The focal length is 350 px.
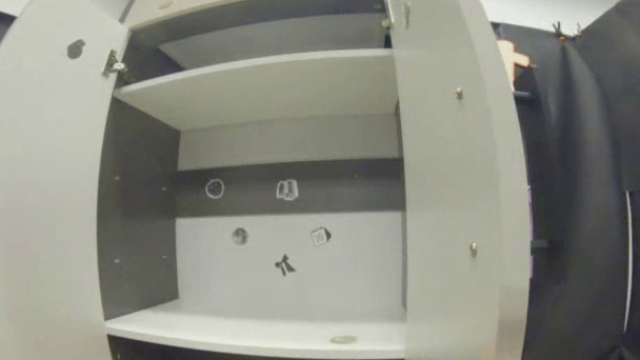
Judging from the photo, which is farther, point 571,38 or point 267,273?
point 571,38

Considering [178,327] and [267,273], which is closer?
[178,327]

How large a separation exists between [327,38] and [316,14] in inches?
3.42

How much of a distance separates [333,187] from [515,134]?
55.4 centimetres

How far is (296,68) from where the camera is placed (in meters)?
0.481

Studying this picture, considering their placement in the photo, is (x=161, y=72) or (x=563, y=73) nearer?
(x=161, y=72)

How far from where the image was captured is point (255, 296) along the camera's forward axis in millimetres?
675

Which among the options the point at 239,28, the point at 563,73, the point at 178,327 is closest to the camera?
the point at 178,327

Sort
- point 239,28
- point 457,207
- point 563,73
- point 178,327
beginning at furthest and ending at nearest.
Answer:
point 563,73 → point 239,28 → point 178,327 → point 457,207

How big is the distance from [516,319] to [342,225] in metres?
0.557

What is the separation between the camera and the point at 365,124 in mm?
690

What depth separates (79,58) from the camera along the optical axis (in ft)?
1.287

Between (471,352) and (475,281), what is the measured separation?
0.140 ft

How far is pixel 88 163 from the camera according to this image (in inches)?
17.51

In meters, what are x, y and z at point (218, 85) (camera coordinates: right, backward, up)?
(-0.164, -0.520, 0.181)

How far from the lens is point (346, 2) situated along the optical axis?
1.638 feet

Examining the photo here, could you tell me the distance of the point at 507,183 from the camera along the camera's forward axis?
0.424 feet

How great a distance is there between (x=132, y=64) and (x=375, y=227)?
0.598 meters

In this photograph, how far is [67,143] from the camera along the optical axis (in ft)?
1.297

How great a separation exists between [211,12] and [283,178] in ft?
1.341

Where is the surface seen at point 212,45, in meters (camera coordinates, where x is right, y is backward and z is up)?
(-0.219, -0.627, 0.324)

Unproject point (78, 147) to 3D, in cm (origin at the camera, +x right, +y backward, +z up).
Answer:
(-36.5, -41.8, 7.5)

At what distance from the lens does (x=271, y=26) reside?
574mm
